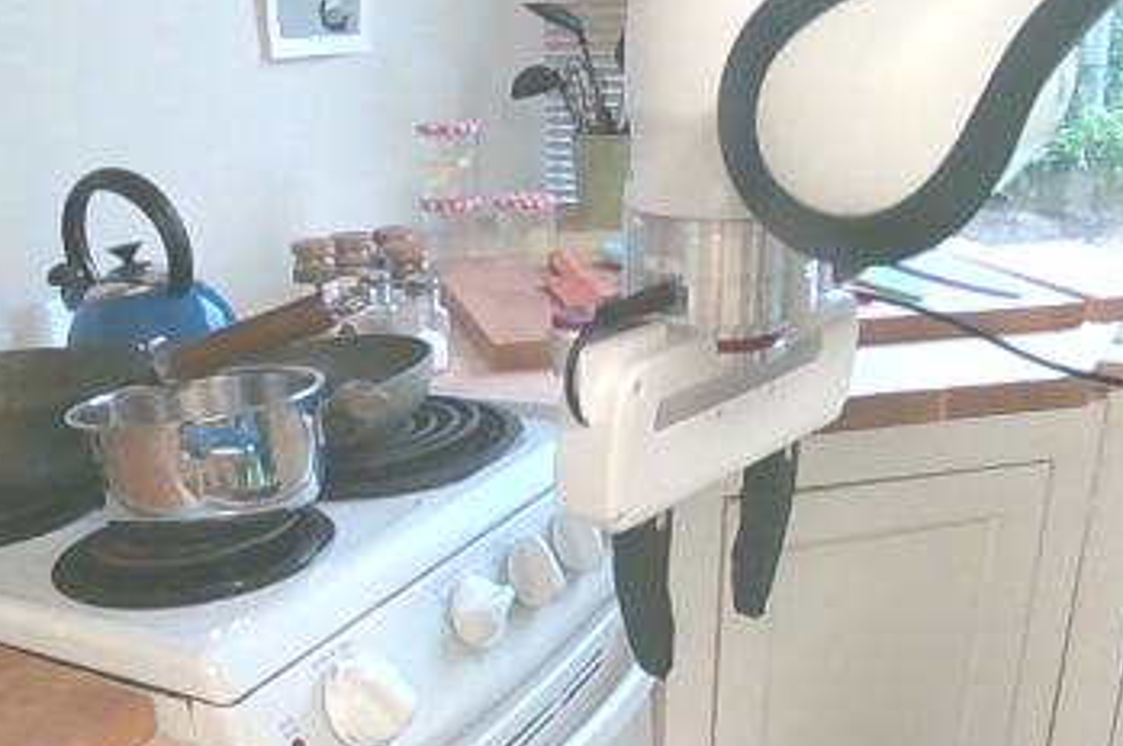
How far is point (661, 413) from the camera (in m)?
0.582
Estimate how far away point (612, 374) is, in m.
0.561
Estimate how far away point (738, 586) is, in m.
0.714
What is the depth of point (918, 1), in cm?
41.3
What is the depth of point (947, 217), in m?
0.432
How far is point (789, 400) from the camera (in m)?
0.649
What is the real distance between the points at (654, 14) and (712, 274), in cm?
11.2
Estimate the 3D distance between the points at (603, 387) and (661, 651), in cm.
15.8
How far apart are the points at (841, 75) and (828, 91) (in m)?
0.006
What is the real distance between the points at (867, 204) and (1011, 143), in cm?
4.9
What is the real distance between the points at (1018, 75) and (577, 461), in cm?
23.8
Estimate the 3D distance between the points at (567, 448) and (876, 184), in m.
0.192
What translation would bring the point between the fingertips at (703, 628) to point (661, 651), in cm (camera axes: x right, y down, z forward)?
-2.9, 0.8, -4.2
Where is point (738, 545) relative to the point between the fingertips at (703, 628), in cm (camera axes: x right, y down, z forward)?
2.2, -4.5, 1.4
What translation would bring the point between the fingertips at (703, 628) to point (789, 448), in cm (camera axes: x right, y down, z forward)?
4.4, -9.7, -1.4
